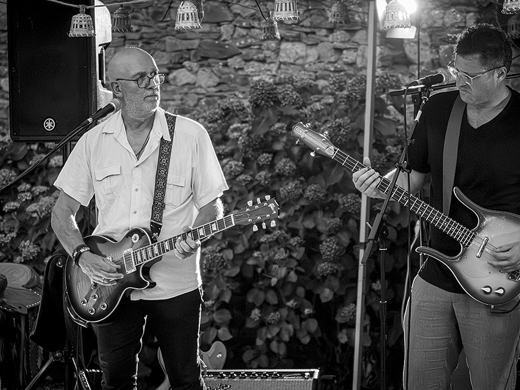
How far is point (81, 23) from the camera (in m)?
10.851
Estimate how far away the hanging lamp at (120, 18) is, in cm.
1310.0
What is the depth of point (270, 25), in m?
13.353
